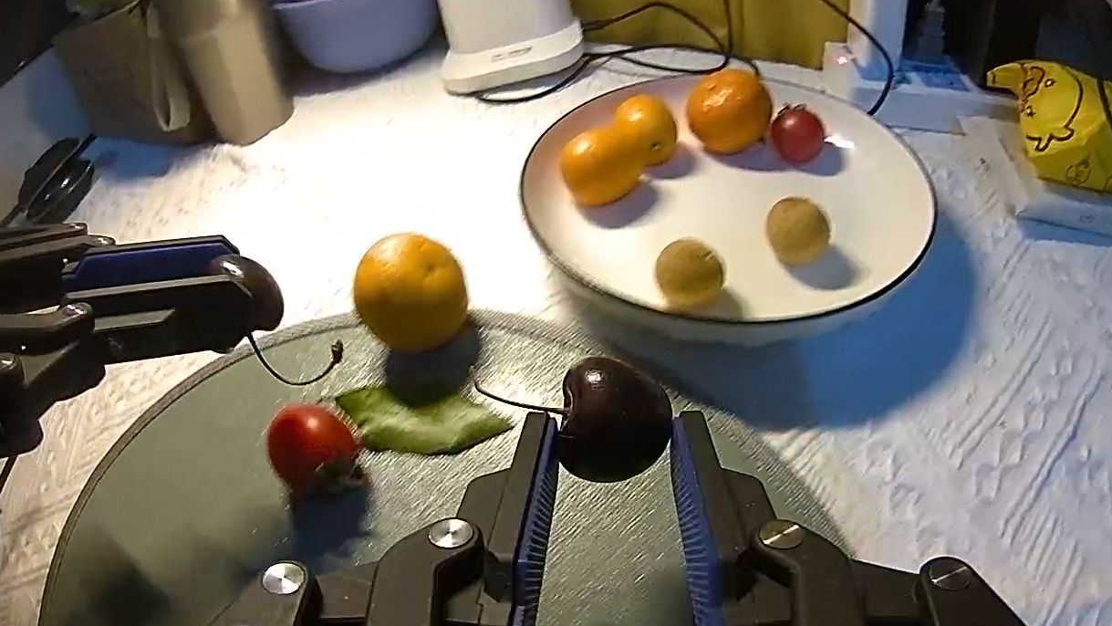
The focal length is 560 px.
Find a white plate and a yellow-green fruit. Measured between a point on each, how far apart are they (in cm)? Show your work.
White plate: at (871, 187), depth ~ 24.3 cm
Yellow-green fruit: at (800, 233), depth ~ 20.5 cm
Difference across the image ~ 5.7 cm
Depth difference = 24.3 - 20.5 = 3.8 cm
Total distance = sqrt(difference across the image**2 + depth difference**2) = sqrt(5.7**2 + 3.8**2) = 6.9 cm
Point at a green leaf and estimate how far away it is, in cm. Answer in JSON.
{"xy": [445, 426], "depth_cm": 17.9}
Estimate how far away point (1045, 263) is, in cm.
21.4
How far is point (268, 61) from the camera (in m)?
0.328
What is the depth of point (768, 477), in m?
0.160
